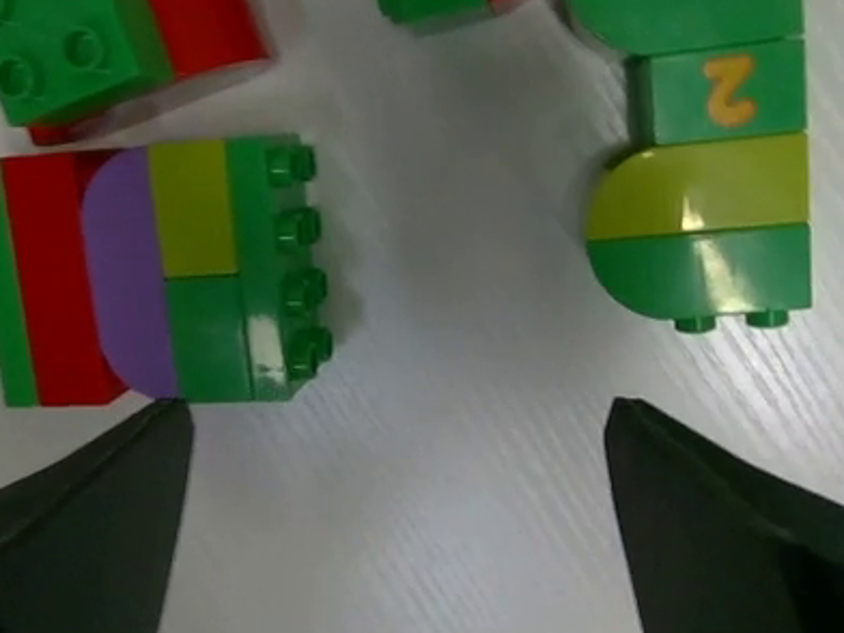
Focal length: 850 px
1. Along the horizontal axis, is the gripper to the left of the green brick @ 59,16?
no
2. Would a 4.6 centimetres advance of the gripper push its fingertips past the spot where they're even with the green brick @ 59,16?
no
